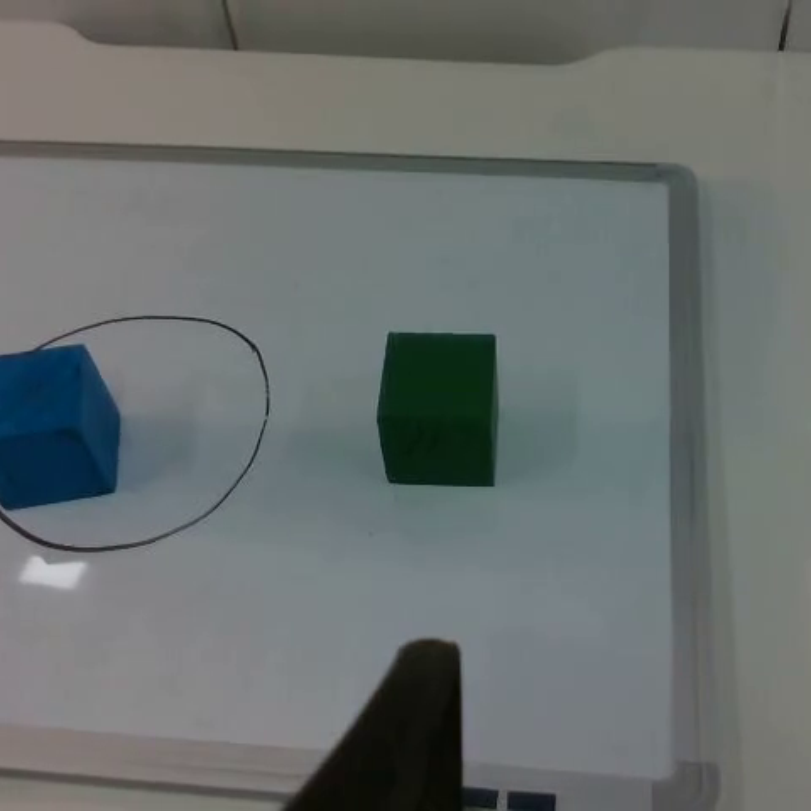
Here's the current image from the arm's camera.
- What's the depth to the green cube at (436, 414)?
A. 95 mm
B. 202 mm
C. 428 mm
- C. 428 mm
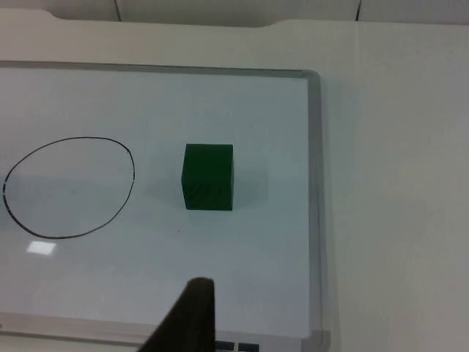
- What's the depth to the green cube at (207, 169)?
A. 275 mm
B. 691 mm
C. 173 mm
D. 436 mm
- D. 436 mm
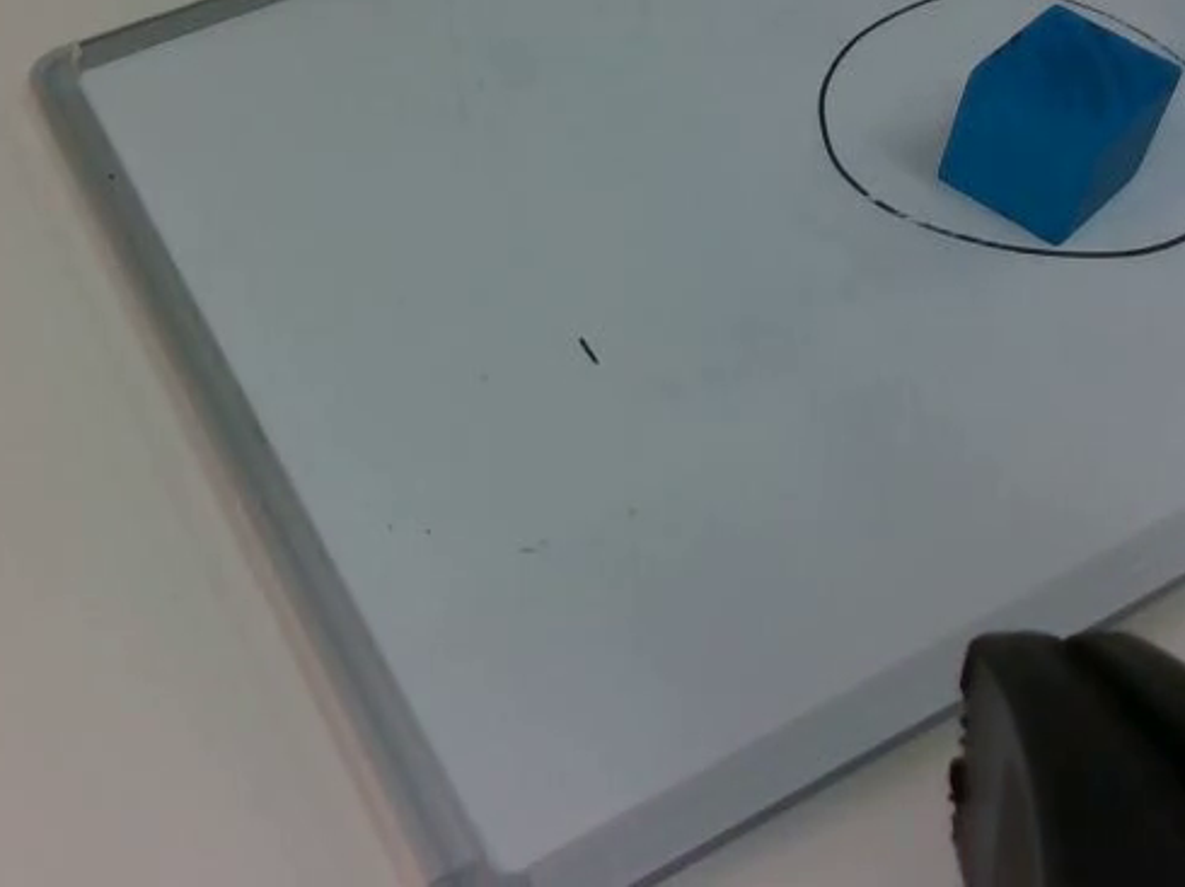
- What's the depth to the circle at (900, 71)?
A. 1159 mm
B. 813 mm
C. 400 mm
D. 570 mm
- D. 570 mm
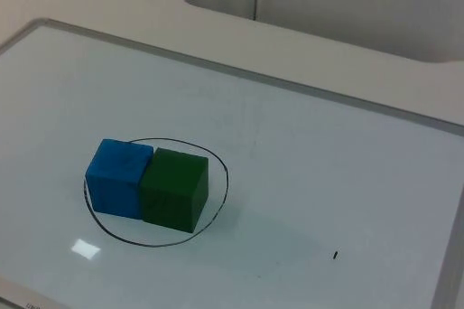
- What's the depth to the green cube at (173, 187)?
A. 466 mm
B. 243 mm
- A. 466 mm
